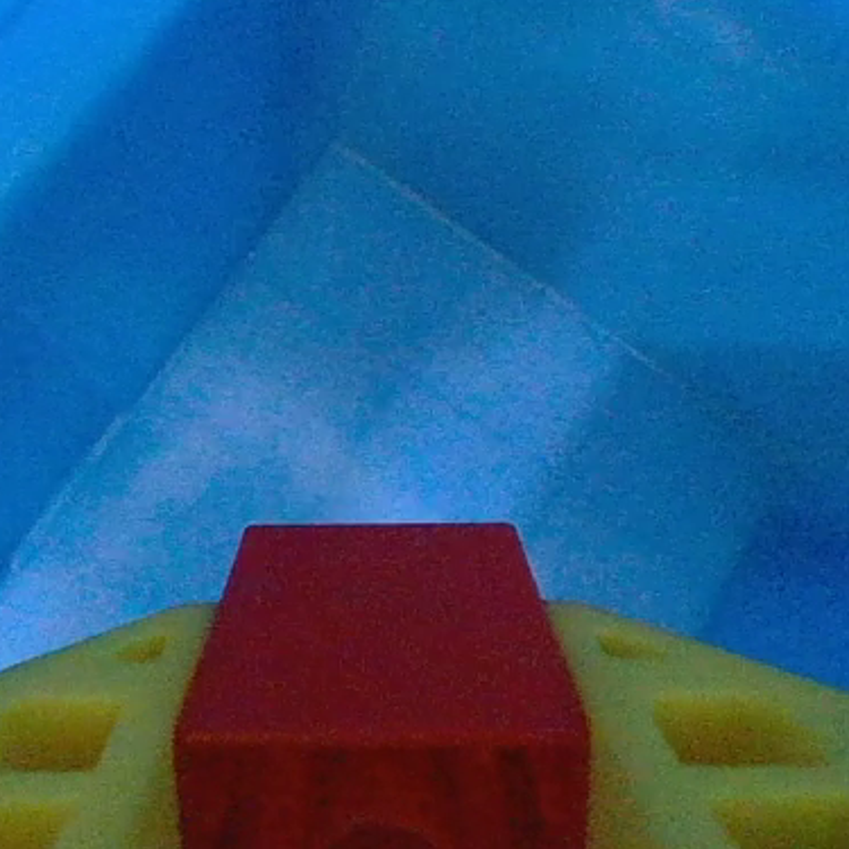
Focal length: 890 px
How far are the fingers' ends from the red lego @ (381, 675)? Tell me briefly. Answer: Estimated at 2.3 cm.
